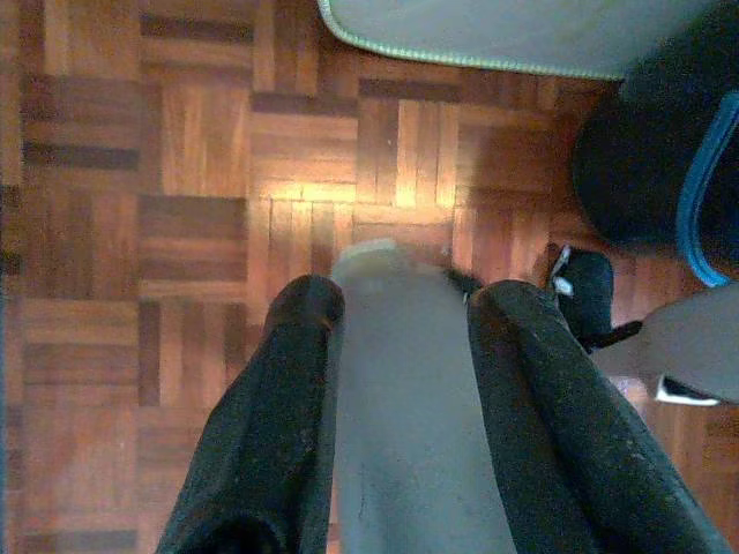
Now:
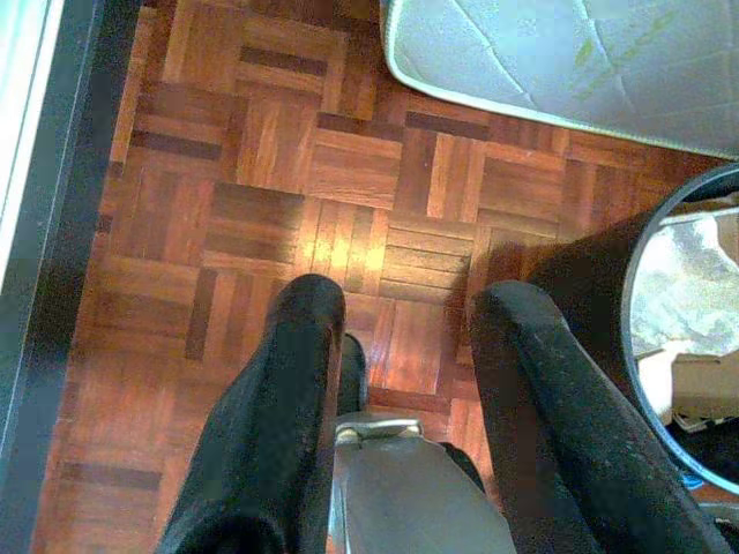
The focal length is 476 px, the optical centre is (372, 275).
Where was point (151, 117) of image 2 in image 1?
[42, 123]
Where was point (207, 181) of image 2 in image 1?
[128, 196]
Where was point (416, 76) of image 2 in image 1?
[363, 32]
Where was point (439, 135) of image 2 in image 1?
[401, 103]
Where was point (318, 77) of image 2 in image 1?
[243, 47]
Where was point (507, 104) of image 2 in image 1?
[478, 54]
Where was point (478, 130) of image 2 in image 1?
[447, 91]
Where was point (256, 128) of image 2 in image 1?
[177, 122]
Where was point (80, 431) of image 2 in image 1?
[34, 501]
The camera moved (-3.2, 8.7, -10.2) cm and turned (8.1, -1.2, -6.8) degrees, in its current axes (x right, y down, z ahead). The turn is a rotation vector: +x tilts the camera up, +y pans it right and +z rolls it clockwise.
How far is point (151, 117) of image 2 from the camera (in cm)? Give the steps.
Same point in image 1: (42, 123)
Lens distortion: small
With the camera's turn undone = (42, 123) rotated by (-8.1, 1.2, 6.8) degrees = (84, 161)
Shift in x = 84 - 151 = -67 px
Pixels from centre = 84 - 372 = -288 px
Depth = (focal length * move right - pixels from centre * move ahead) / shift = (476 * (-3.2) - (-288) * (-10.2)) / (-67) = (-1523.2 - 2937.6) / (-67) = -4460.8 / (-67) = 66.6 cm
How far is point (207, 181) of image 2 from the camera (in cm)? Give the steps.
Same point in image 1: (128, 196)
Lens distortion: small
With the camera's turn undone = (128, 196) rotated by (-8.1, 1.2, 6.8) degrees = (151, 237)
Shift in x = 151 - 207 = -56 px
Pixels from centre = 151 - 372 = -221 px
Depth = (focal length * move right - pixels from centre * move ahead) / shift = (476 * (-3.2) - (-221) * (-10.2)) / (-56) = (-1523.2 - 2254.2) / (-56) = -3777.4 / (-56) = 67.5 cm
